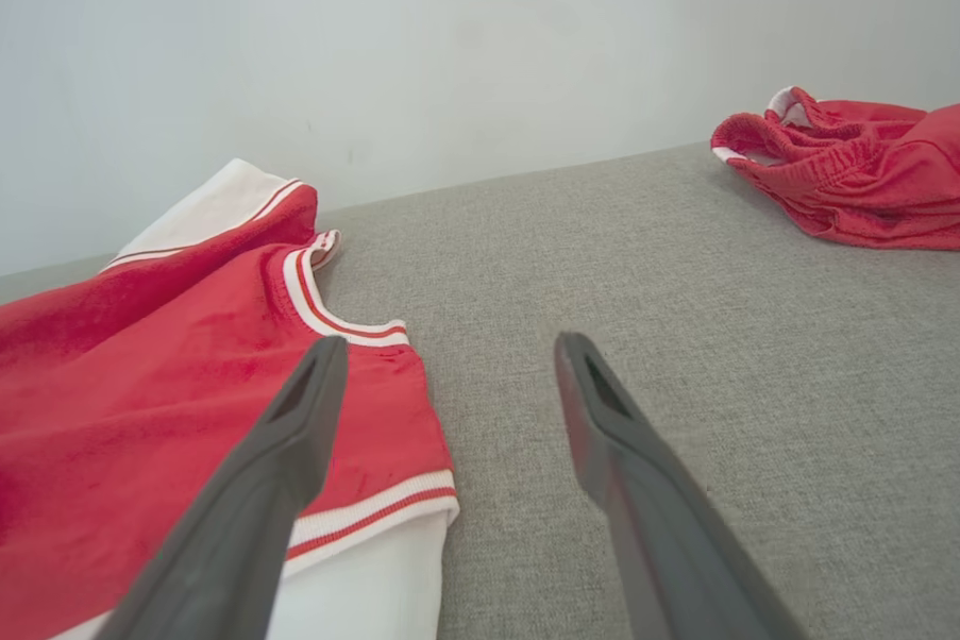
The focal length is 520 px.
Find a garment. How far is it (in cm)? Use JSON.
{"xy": [958, 177], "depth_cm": 23.3}
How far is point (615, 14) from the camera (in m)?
0.498
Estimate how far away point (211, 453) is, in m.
0.197
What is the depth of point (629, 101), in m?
0.541
